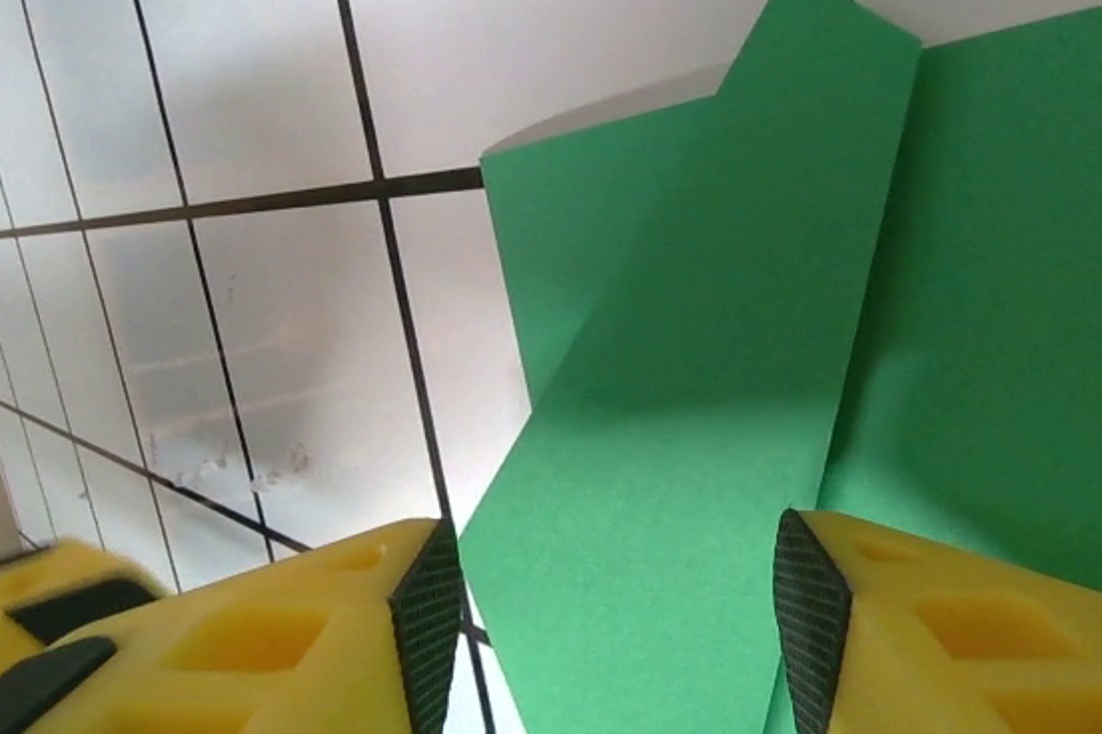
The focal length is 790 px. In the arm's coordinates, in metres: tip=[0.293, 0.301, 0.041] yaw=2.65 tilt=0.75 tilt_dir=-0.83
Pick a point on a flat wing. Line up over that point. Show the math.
Flat wing: pixel (1021, 316)
Spot straight below the gripper: (714, 487)
Gap right in the picture ≈ 0.033 m
Gap up in the picture ≈ 0.029 m
Picture right, in the arm's axes = (cos(yaw), sin(yaw)) = (cos(2.65), sin(2.65)) = (-0.882, 0.472)
Picture up, in the arm's axes = (-sin(yaw), cos(yaw)) = (-0.472, -0.882)
Move = gap right × picture right + gap up × picture up = 0.033 × (-0.882, 0.472) + 0.029 × (-0.472, -0.882) = (-0.043, -0.010) m
New position = tip + move = (0.293, 0.301) + (-0.043, -0.010) = (0.250, 0.291) m
Distance to move = √((-0.043)² + (-0.010)²) = 0.044 m
Lined up to begin with (within 0.02 m)? 0.044 ≥ 0.02, so no
